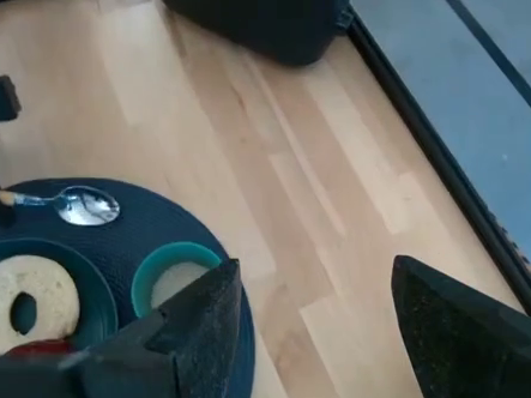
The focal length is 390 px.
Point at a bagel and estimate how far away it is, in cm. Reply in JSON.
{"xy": [30, 275], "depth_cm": 37.8}
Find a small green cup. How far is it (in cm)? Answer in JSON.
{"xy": [179, 252], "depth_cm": 34.0}
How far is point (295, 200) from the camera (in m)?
0.468
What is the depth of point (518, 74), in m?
1.725
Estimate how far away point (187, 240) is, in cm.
43.3
